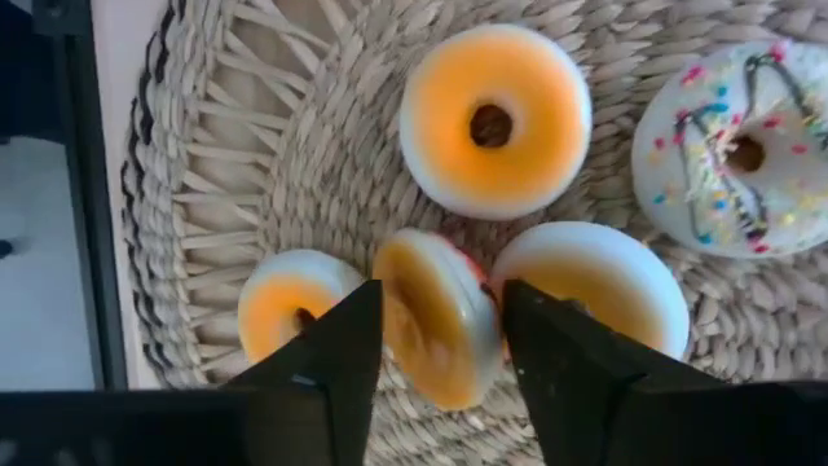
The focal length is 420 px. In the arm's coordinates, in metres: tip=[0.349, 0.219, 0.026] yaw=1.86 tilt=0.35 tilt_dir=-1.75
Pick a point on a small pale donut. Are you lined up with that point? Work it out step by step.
Small pale donut: at (441, 324)
Going straight down, the gripper lands at: (452, 301)
Error right in the image ~ -0.001 m
Error up in the image ~ -0.004 m
Image right, in the arm's axes = (cos(yaw), sin(yaw)) = (cos(1.86), sin(1.86)) = (-0.285, 0.958)
Image up, in the arm's axes = (-sin(yaw), cos(yaw)) = (-0.958, -0.285)
Move = error right * image right + error up * image up = -0.001 * (-0.285, 0.958) + (-0.004) * (-0.958, -0.285) = (0.004, 0.000) m
New position = tip + move = (0.349, 0.219) + (0.004, 0.000) = (0.353, 0.219) m
Distance to move = sqrt(0.004**2 + 0.000**2) = 0.004 m
Lined up (within 0.02 m)? 0.004 < 0.02, so yes
